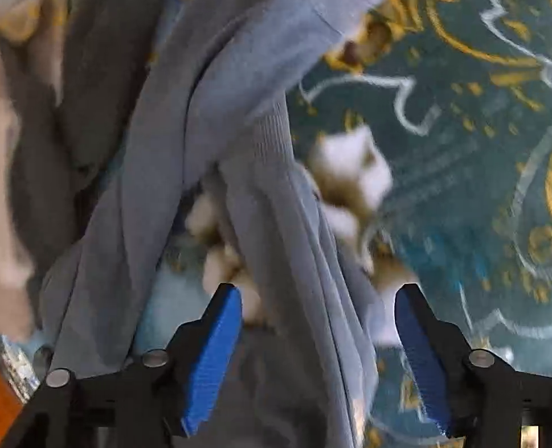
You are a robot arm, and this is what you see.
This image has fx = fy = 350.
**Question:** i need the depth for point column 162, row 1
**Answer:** The distance from the camera to point column 162, row 1 is 7.5 inches.

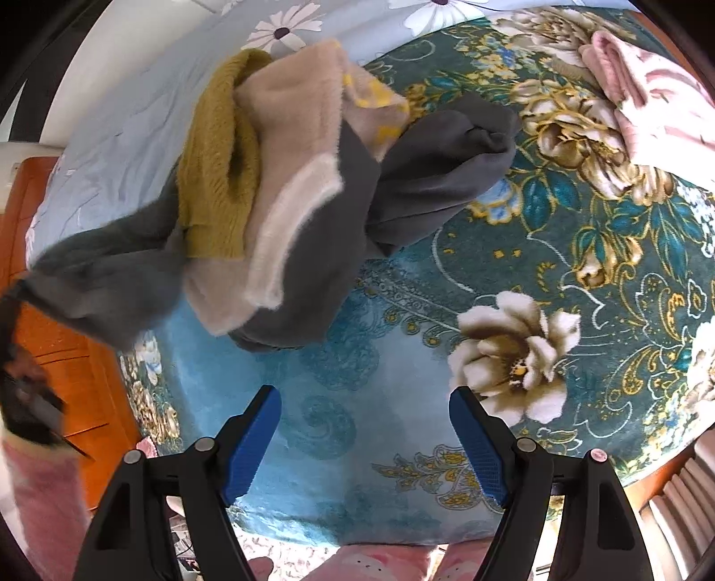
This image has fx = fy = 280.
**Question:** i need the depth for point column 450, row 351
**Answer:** The distance from the camera to point column 450, row 351 is 10.3 inches.

